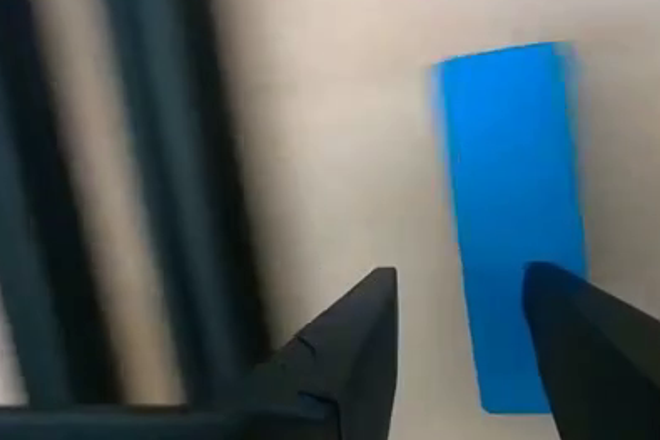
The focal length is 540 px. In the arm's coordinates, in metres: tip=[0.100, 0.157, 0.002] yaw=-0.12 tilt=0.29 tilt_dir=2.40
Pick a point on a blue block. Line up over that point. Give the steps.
Blue block: at (513, 214)
Going straight down, the gripper lands at: (458, 295)
Error right in the image ≈ 0.010 m
Error up in the image ≈ 0.017 m
Image right, in the arm's axes = (cos(yaw), sin(yaw)) = (cos(-0.12), sin(-0.12)) = (0.993, -0.120)
Image up, in the arm's axes = (-sin(yaw), cos(yaw)) = (0.120, 0.993)
Move = error right × image right + error up × image up = 0.010 × (0.993, -0.120) + 0.017 × (0.120, 0.993) = (0.012, 0.016) m
Target = tip + move = (0.100, 0.157) + (0.012, 0.016) = (0.112, 0.173) m
Length of the move = √(0.012² + 0.016²) = 0.02000 m
Lined up already (within 0.02 m)? 0.02000 ≥ 0.02, so no
